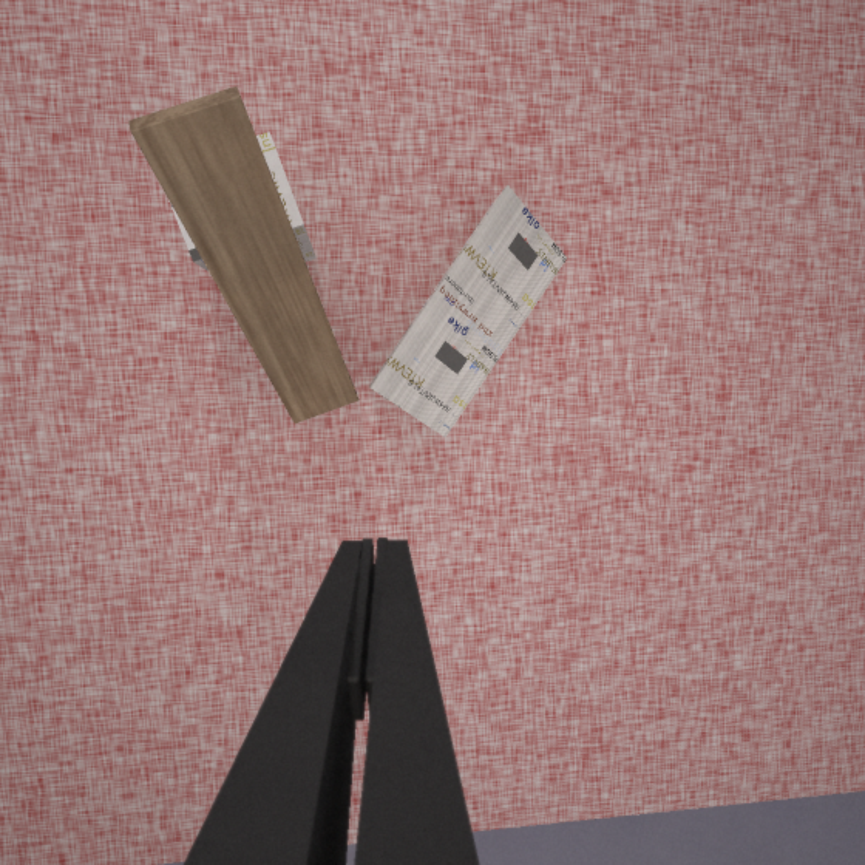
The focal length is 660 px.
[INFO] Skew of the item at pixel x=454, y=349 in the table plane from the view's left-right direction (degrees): 56°
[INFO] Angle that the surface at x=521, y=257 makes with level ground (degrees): 35°
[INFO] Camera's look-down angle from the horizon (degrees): 82°
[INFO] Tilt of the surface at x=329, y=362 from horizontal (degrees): 49°
